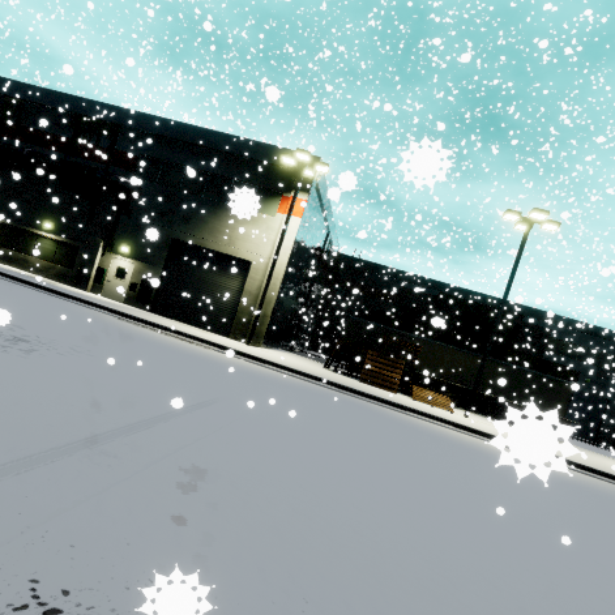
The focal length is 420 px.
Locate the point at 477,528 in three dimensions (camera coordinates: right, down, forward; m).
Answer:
(2.13, 2.77, 5.04)

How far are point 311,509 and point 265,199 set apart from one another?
21872 mm

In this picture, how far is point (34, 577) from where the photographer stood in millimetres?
2055

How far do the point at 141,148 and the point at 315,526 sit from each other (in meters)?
26.4

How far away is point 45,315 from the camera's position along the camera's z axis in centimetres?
1153

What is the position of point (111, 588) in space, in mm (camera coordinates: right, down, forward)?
(-1076, 1542, 2138)

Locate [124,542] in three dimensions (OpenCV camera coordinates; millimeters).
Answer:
(-1189, 1530, 2561)

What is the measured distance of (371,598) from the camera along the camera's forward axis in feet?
9.20

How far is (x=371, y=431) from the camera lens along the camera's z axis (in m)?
9.53

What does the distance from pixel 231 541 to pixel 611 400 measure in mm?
48757

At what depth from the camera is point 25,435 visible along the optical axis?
3663 millimetres

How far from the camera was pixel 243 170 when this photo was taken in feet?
80.1

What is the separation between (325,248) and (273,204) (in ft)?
37.5

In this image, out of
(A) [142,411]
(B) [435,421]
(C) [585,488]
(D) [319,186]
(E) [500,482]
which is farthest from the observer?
(D) [319,186]

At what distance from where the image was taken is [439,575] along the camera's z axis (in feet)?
11.4

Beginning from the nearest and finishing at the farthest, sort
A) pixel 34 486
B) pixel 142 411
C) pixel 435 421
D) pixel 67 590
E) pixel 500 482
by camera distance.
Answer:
pixel 67 590 < pixel 34 486 < pixel 142 411 < pixel 500 482 < pixel 435 421

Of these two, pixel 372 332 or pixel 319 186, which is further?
pixel 372 332

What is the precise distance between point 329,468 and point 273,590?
123 inches

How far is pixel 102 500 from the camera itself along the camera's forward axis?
298 centimetres

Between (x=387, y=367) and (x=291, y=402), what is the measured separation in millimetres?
12078

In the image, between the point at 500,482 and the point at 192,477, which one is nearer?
the point at 192,477

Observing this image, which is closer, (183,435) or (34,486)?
(34,486)

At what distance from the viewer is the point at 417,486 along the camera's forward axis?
6088 mm
